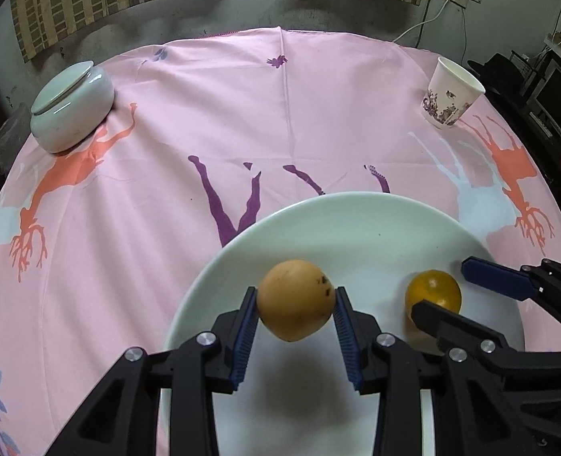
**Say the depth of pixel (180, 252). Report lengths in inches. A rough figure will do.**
That's 7 inches.

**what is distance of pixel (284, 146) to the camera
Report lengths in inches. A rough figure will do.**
The camera is 9 inches from pixel (284, 146).

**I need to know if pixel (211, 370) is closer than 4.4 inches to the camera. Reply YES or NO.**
YES

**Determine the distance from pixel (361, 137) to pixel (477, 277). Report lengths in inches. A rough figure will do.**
I get 7 inches.

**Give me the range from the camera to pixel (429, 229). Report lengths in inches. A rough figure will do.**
Depth: 6 inches.

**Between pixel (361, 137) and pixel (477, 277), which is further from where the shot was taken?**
Looks like pixel (361, 137).

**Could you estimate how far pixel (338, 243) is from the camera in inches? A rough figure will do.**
I'd estimate 6 inches.

